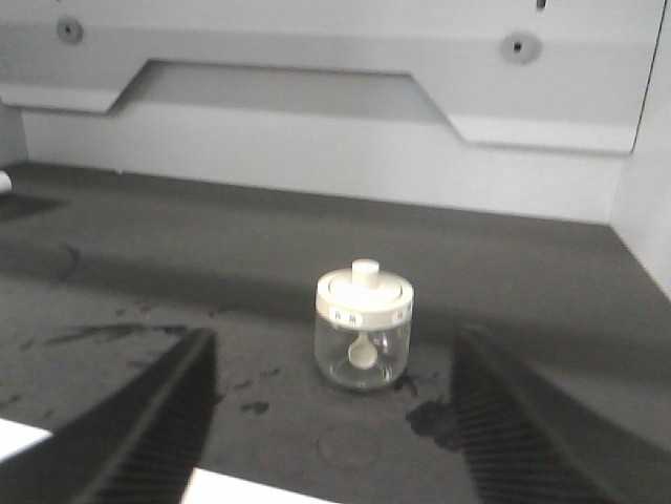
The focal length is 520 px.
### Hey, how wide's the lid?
Maybe 0.079 m.

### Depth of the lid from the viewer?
It's about 0.410 m away.

